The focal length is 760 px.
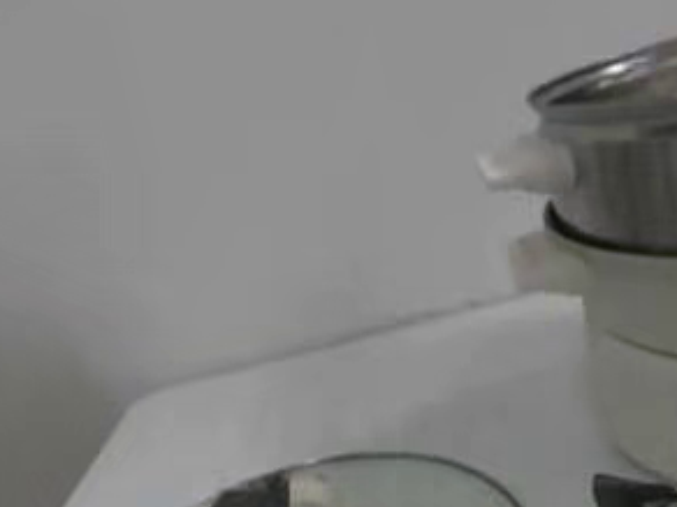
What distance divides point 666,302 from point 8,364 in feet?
2.209

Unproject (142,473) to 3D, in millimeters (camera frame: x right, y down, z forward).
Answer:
(-157, 178, 619)

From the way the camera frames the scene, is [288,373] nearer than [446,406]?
No

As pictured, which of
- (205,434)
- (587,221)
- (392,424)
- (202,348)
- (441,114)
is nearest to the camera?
(587,221)

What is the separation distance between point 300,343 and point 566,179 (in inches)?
17.30

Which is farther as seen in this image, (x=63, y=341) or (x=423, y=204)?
(x=63, y=341)

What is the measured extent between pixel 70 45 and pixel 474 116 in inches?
14.54

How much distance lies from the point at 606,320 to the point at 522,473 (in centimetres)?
11.9

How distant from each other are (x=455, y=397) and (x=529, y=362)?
72 millimetres

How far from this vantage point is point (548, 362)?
23.44 inches

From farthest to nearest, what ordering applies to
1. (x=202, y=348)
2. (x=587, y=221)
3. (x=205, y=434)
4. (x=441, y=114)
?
(x=202, y=348) → (x=441, y=114) → (x=205, y=434) → (x=587, y=221)

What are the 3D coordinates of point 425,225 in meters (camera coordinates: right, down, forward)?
(0.086, -0.026, 0.742)

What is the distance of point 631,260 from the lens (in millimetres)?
357

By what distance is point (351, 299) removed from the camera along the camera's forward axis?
2.514 ft

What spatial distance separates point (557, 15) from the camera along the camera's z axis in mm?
684

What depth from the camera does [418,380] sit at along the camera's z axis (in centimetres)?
63.1

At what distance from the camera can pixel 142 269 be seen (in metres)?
0.768

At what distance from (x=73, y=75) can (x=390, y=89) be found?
288mm

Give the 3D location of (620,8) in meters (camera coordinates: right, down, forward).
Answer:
(0.254, -0.219, 0.678)

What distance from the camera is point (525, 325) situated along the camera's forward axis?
68.0cm

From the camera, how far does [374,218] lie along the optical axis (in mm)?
744

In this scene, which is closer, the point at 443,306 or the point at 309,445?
the point at 309,445

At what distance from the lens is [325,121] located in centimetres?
72.1
